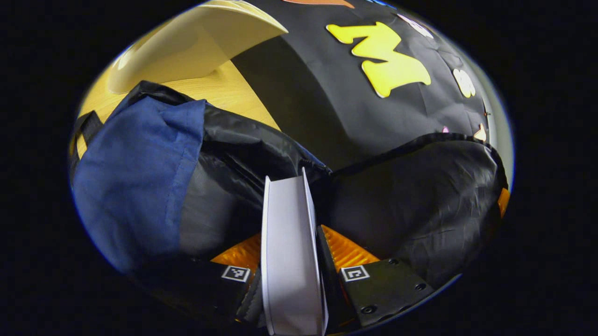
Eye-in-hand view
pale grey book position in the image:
x=290, y=242
